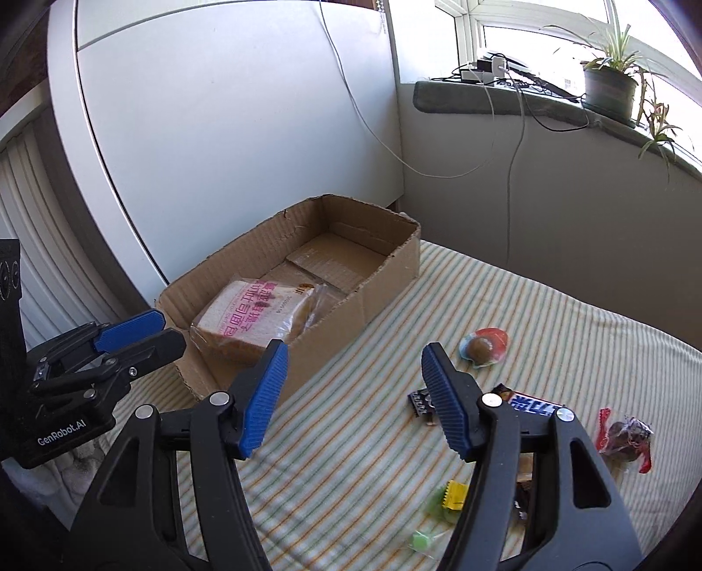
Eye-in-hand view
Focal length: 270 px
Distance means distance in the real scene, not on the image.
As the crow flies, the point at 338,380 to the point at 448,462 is 12 cm.
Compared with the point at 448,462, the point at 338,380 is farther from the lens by 7 cm.
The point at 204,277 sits 28 cm from the camera.
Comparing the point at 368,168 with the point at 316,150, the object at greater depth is the point at 368,168.
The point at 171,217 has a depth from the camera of 29 cm.
